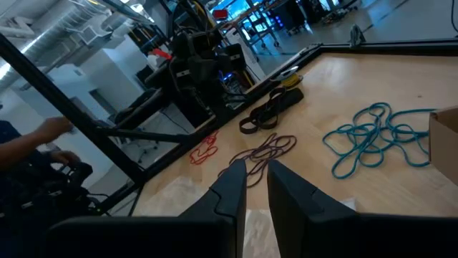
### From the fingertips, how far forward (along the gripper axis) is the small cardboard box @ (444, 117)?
81 mm ahead.

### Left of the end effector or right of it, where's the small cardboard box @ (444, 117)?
Right for the small cardboard box @ (444, 117).

